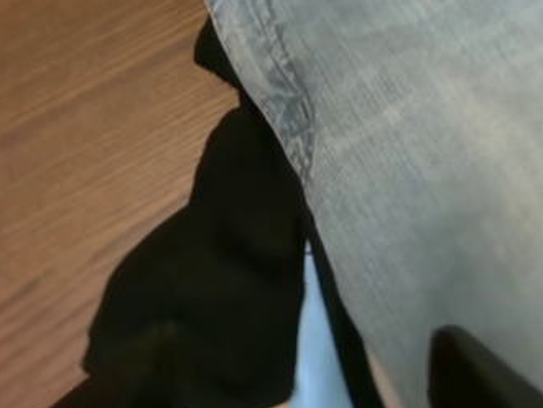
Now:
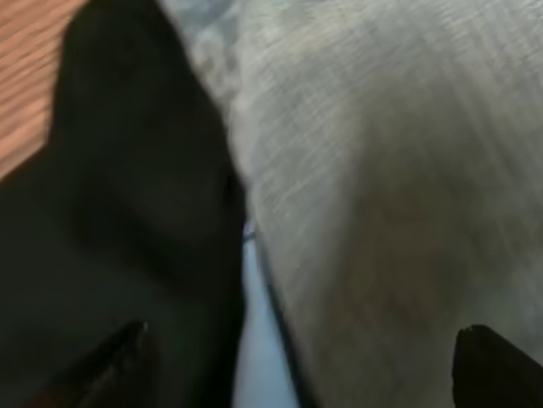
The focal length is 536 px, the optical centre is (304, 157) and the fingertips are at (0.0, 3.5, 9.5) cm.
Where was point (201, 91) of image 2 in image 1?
[290, 168]
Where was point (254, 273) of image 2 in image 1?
[310, 273]
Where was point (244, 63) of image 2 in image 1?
[313, 153]
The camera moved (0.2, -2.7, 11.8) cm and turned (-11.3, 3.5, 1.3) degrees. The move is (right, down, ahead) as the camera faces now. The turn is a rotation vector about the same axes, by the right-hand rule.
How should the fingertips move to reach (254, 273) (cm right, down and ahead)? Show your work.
Same point in image 1: (310, 273)
Lens distortion: small
Without the rotation = (310, 273) rotated by (11.3, -3.5, -1.3) degrees = (279, 166)
Disparity in y = 166 − 273 = -107 px
Pixels from centre = 166 − 157 = 9 px
Depth = (focal length × move down − pixels from centre × move ahead) / disparity = (536 × (-2.7) − 9 × 11.8) / (-107) = (-1447.2 − 106.2) / (-107) = -1553.4 / (-107) = 14.5 cm
Right of the camera = (x − centre x) × depth / focal length = (254 − 304) × 14.5 / 536 = -1.4 cm
Down from the camera = (y − centre y) × depth / focal length = (273 − 157) × 14.5 / 536 = 3.1 cm
Offset = (right, down, depth) − fingertips = (-1.4, 3.1, 14.5) − (0.0, 3.5, 9.5) = (-1.4, -0.4, 5.0) cm
Between the fingers? no
